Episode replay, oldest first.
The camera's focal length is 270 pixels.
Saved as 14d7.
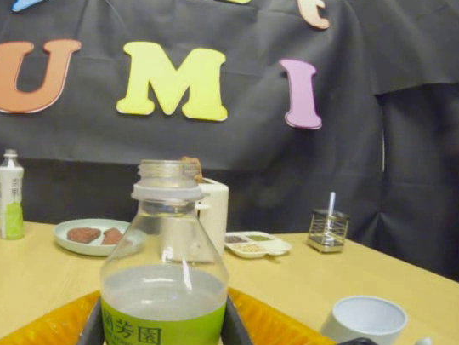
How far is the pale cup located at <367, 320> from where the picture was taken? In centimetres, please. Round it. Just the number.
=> 18
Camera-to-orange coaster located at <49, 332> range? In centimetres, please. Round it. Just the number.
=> 8
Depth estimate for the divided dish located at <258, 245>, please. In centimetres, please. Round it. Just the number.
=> 62
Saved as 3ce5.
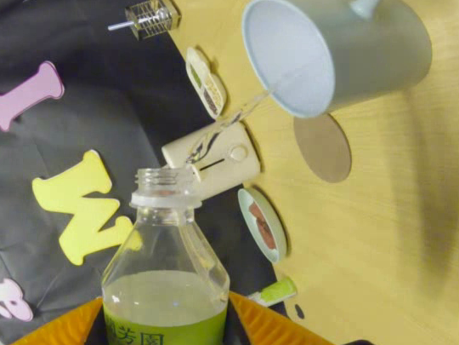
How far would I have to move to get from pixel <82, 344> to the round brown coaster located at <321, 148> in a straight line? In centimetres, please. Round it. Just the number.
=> 35
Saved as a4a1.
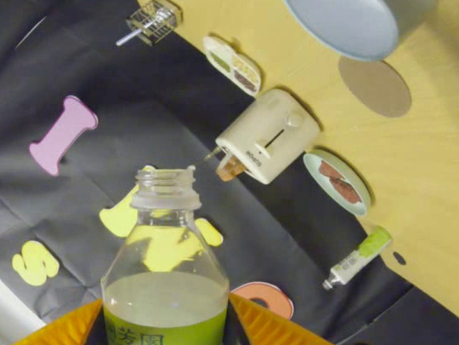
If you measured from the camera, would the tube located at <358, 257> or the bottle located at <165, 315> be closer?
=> bottle
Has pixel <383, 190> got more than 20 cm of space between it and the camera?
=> Yes.
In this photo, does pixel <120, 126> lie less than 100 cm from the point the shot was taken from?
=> Yes.
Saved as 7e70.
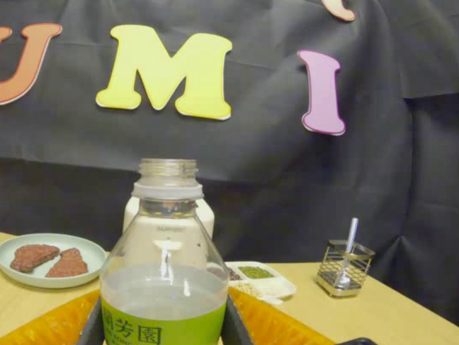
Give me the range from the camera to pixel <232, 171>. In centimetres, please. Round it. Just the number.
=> 69
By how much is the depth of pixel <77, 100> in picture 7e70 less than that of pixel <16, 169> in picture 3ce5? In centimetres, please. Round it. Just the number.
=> 14
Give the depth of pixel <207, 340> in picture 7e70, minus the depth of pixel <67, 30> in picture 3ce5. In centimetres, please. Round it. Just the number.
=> -56
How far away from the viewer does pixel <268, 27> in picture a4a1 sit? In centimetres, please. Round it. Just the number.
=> 40
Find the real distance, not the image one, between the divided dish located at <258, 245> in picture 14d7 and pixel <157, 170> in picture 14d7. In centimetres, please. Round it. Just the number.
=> 54
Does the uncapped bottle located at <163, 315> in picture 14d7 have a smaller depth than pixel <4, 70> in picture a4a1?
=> Yes.
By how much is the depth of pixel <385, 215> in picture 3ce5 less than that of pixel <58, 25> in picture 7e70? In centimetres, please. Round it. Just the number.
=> 28
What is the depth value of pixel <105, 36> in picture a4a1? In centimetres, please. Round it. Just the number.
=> 72
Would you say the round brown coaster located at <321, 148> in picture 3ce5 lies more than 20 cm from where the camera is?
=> Yes.
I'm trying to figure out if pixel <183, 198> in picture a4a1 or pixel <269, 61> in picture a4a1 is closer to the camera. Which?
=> pixel <183, 198> in picture a4a1
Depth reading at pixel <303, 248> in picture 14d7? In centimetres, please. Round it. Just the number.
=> 67
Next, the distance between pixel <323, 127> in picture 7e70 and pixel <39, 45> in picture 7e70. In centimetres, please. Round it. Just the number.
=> 85
